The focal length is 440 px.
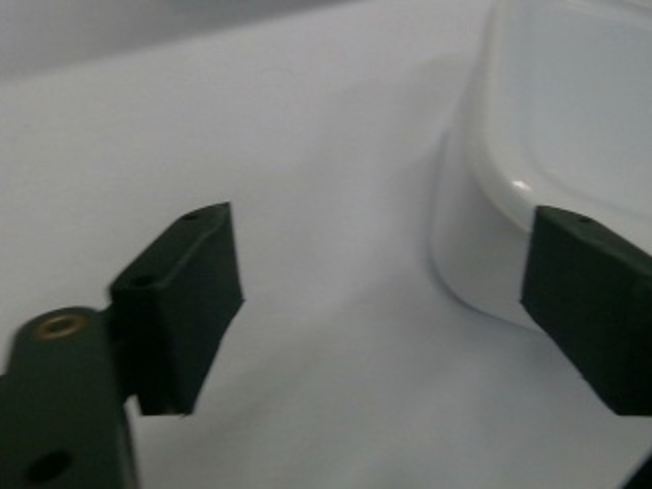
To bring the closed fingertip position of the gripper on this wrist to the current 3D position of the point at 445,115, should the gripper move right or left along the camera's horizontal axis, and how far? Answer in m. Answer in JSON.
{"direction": "right", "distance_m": 0.041}

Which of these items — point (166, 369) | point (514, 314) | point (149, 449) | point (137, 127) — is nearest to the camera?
point (166, 369)

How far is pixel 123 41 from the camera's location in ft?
0.677

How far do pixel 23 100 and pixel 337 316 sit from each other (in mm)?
152

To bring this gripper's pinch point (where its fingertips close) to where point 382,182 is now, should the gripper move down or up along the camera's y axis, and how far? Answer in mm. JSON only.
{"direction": "up", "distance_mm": 32}

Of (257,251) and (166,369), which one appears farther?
(257,251)

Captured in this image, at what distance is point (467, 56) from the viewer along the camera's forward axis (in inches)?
9.36

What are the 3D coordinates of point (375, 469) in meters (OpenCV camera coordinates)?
(0.014, 0.065, 0.126)

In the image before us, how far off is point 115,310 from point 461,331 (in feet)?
0.377

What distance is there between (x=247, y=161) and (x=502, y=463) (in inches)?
5.50

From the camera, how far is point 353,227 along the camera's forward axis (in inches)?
6.66

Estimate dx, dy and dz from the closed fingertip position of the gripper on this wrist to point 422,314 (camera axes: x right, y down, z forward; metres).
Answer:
(0.017, 0.018, 0.042)

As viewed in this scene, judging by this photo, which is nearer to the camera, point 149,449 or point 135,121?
point 149,449

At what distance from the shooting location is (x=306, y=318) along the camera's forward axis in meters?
0.147

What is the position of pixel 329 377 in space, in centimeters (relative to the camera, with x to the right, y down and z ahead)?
(0.1, 4.2, 13.8)

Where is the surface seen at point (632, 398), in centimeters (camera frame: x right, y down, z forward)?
(5.4, 2.7, 7.4)

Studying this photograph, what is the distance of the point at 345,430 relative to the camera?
130 millimetres

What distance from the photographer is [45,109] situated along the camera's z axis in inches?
7.09

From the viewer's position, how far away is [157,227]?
158mm

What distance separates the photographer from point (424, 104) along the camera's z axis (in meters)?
0.211

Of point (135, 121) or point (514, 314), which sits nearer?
point (514, 314)

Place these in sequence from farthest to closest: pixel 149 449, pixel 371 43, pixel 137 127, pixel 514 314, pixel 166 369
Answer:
pixel 371 43
pixel 137 127
pixel 514 314
pixel 149 449
pixel 166 369

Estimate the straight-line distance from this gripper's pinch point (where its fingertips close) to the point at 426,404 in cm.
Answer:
5.3

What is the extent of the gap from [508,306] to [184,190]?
0.409 feet

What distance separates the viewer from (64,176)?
16.5 cm

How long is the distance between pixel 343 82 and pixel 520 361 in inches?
5.76

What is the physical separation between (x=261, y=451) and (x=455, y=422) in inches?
2.34
